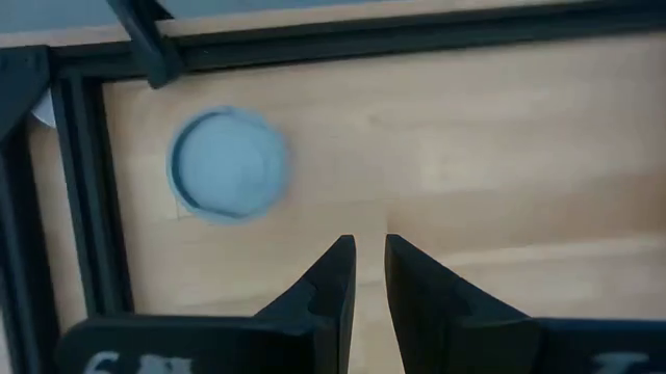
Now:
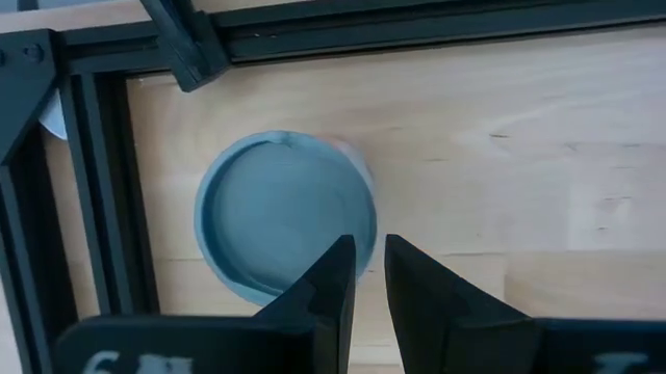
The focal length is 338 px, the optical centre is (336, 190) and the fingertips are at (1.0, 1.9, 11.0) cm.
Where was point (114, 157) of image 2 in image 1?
[94, 141]
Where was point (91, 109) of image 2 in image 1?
[77, 104]
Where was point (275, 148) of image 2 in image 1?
[222, 119]
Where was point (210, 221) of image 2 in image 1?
[177, 171]
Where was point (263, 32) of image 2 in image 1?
[212, 50]
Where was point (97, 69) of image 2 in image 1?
[84, 74]
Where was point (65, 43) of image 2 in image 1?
[58, 55]
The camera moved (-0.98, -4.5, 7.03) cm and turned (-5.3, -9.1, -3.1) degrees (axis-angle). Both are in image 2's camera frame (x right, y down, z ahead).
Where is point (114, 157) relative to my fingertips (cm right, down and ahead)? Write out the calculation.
In image 1: (94, 141)
Lens distortion: small
With the camera's turn undone = (94, 141) rotated by (5.3, 9.1, 3.1) degrees = (167, 104)
Parallax in x = 167 − 114 = 53 px
Pixels from centre = 167 − 336 = -169 px
Depth = (focal length × move right − pixels from centre × move ahead) / parallax = (338 × (-0.98) − (-169) × 7.03) / 53 = (-331.24 − (-1188.07)) / 53 = 856.83 / 53 = 16.2 cm
Right of the camera = (x − centre x) × depth / focal length = (114 − 336) × 16.2 / 338 = -10.6 cm
Down from the camera = (y − centre y) × depth / focal length = (157 − 190) × 16.2 / 338 = -1.6 cm
From the fingertips = (right, down, depth) − fingertips = (-10.6, -1.6, 16.2) − (1.0, 1.9, 11.0) = (-11.6, -3.5, 5.2) cm
Between the fingers? no
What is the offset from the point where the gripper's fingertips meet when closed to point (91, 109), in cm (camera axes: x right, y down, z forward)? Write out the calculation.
In image 1: (77, 104)
Lens distortion: small
With the camera's turn undone = (77, 104) rotated by (5.3, 9.1, 3.1) degrees = (153, 68)
Parallax in x = 153 − 91 = 62 px
Pixels from centre = 153 − 336 = -183 px
Depth = (focal length × move right − pixels from centre × move ahead) / parallax = (338 × (-0.98) − (-183) × 7.03) / 62 = (-331.24 − (-1286.49)) / 62 = 955.25 / 62 = 15.4 cm
Right of the camera ≈ -11.3 cm
Down from the camera ≈ -3.8 cm
From the fingertips = (right, down, depth) − fingertips = (-11.3, -3.8, 15.4) − (1.0, 1.9, 11.0) = (-12.3, -5.7, 4.4) cm
Between the fingers? no
